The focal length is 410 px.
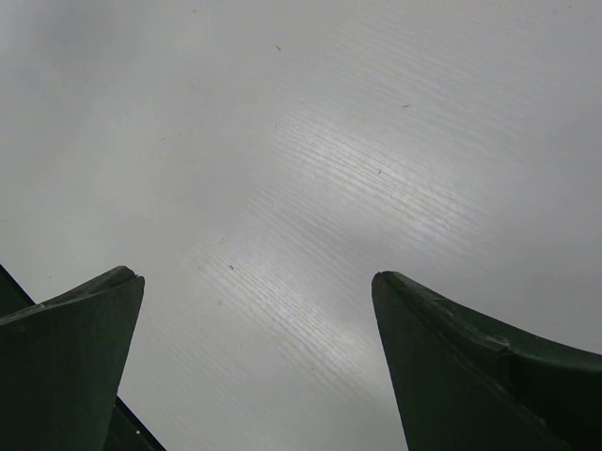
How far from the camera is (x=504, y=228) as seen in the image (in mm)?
250

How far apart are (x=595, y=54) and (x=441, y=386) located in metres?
0.24

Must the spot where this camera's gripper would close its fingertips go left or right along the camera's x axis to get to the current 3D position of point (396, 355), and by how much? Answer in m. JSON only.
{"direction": "right", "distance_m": 0.046}

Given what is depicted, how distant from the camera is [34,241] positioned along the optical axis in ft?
1.19

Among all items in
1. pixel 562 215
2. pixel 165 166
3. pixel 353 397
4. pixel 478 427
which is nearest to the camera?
pixel 478 427

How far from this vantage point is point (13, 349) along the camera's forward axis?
69 millimetres

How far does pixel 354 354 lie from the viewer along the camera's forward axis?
10.51 inches

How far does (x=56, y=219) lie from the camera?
35.6 cm

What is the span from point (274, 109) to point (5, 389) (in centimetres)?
26.5

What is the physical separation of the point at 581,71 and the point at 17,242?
18.34 inches

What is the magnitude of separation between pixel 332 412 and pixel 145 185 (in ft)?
0.74

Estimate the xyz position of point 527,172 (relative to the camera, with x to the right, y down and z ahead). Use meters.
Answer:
(0.132, -0.031, 0.250)

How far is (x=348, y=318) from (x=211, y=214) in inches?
5.04

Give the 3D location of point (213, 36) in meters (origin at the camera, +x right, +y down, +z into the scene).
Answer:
(-0.072, -0.156, 0.327)

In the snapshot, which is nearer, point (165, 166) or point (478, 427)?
point (478, 427)

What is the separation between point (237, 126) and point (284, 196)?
0.07 metres

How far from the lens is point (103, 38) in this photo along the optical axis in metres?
0.36

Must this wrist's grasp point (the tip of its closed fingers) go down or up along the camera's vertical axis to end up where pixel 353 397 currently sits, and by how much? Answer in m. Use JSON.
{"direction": "down", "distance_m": 0.093}

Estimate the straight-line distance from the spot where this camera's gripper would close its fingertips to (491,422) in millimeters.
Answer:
90

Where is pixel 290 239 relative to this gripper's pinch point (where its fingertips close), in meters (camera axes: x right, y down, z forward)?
(0.009, -0.008, 0.139)

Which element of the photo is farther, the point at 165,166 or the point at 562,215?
the point at 165,166

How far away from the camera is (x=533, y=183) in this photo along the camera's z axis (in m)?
0.25

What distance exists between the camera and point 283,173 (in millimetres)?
295

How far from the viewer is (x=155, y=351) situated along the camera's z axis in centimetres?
31.0

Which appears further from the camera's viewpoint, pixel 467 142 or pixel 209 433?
pixel 209 433

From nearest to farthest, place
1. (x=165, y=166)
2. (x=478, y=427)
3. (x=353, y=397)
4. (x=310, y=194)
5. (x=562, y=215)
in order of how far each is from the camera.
(x=478, y=427)
(x=562, y=215)
(x=353, y=397)
(x=310, y=194)
(x=165, y=166)

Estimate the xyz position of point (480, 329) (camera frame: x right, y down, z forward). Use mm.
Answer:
(38, 22, 91)
